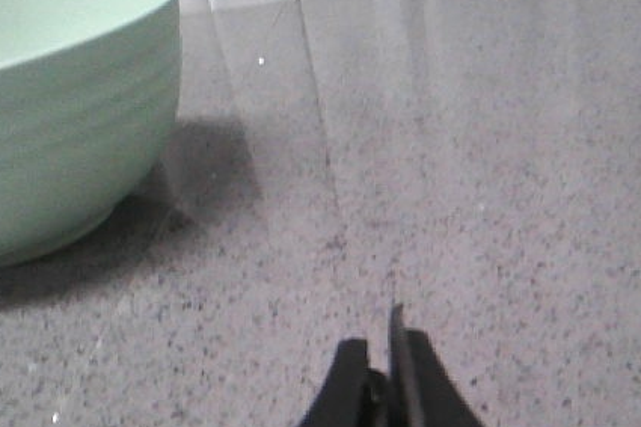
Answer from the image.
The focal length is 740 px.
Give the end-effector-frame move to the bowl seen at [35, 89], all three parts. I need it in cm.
12.3 cm left, then 1.1 cm up, then 16.2 cm forward
